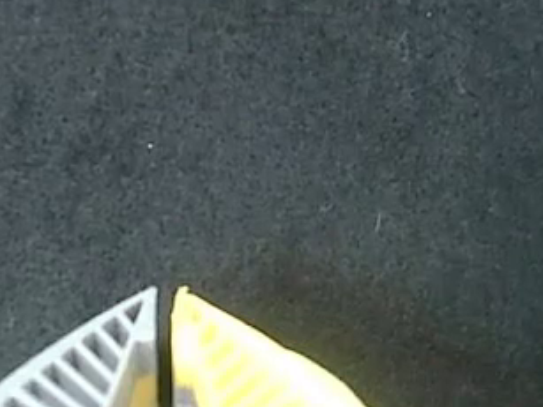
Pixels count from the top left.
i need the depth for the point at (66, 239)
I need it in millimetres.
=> It's roughly 149 millimetres from the lens.
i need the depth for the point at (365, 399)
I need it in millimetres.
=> It's roughly 147 millimetres from the lens.
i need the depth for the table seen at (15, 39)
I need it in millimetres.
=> It's roughly 156 millimetres from the lens.
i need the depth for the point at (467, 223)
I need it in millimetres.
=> It's roughly 155 millimetres from the lens.
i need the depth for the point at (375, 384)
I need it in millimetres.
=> It's roughly 148 millimetres from the lens.
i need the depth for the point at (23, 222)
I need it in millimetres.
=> It's roughly 149 millimetres from the lens.
